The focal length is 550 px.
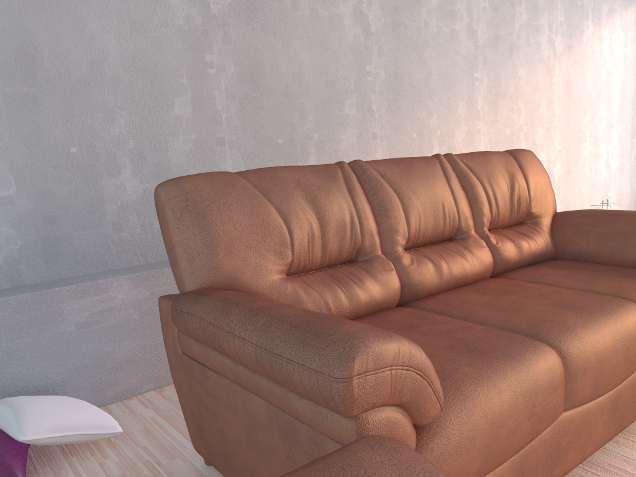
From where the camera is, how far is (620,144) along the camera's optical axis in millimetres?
5402

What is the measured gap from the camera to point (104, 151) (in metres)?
2.39

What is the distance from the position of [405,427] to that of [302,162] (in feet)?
6.93

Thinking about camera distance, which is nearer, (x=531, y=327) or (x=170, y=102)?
(x=531, y=327)

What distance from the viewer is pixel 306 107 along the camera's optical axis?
303 centimetres

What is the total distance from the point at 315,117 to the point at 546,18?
8.29 ft

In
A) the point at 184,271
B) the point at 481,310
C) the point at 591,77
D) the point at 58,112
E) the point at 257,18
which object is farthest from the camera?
the point at 591,77

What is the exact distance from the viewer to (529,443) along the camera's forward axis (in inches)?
56.8

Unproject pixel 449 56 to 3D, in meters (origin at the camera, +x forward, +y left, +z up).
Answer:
(3.72, -0.89, 1.23)

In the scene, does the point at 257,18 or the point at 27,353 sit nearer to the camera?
the point at 27,353

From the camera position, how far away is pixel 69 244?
7.66 ft

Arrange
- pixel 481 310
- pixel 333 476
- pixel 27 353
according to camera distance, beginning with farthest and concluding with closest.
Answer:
pixel 27 353 > pixel 481 310 > pixel 333 476

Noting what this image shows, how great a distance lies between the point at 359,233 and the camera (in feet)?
6.36

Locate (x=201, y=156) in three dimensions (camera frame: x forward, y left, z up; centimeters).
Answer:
(267, 56, 40)

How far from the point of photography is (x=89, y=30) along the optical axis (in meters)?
2.31

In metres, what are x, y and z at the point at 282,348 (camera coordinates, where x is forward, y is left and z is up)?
(1.13, 0.07, -0.22)

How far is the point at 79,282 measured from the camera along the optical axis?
88.1 inches

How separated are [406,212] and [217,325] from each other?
99 cm

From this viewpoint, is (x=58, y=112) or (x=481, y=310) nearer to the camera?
(x=481, y=310)

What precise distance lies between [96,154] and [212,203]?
99cm

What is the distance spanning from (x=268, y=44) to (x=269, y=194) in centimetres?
137

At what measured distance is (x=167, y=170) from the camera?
2571 millimetres

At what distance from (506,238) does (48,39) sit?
6.82ft
